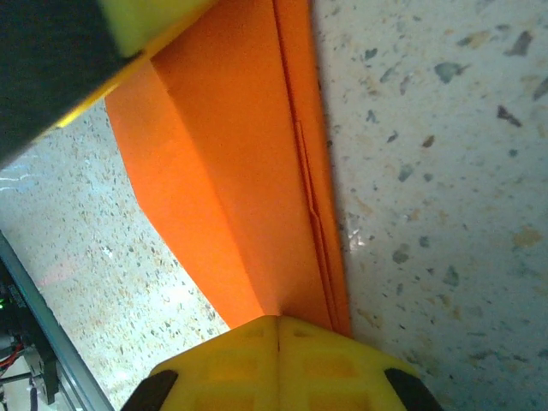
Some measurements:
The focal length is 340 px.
The depth of the surface at (396, 265) is 0.068 m.
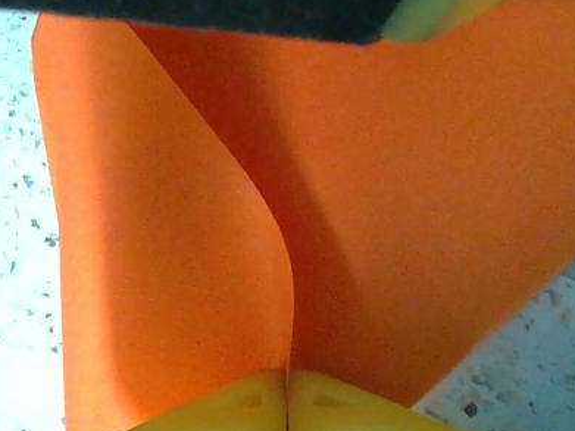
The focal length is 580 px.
The depth of the surface at (208, 52) is 0.092 m.
